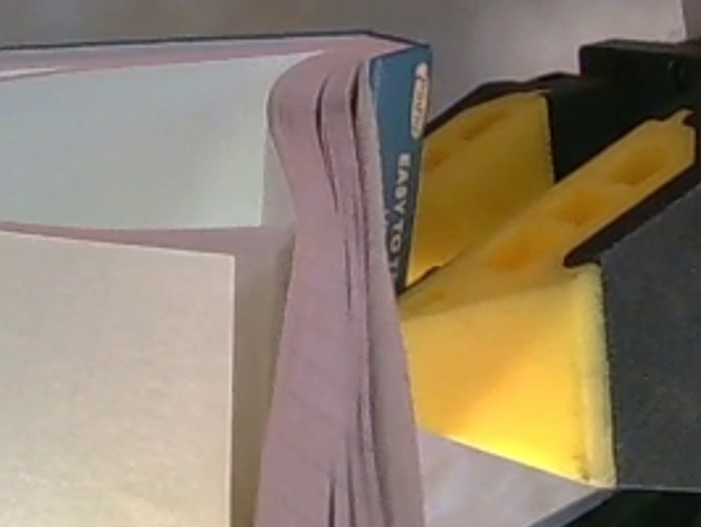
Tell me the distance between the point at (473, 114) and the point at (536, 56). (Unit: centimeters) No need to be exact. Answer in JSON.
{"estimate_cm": 8}

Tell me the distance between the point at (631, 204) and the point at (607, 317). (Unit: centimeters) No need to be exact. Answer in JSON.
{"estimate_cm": 2}

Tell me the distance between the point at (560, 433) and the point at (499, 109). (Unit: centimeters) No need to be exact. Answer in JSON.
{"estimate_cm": 8}

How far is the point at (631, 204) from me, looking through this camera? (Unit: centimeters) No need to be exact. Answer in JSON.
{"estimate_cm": 15}

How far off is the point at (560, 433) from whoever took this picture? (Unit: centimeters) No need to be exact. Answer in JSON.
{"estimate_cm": 15}

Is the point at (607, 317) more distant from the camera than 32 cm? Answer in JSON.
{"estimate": false}

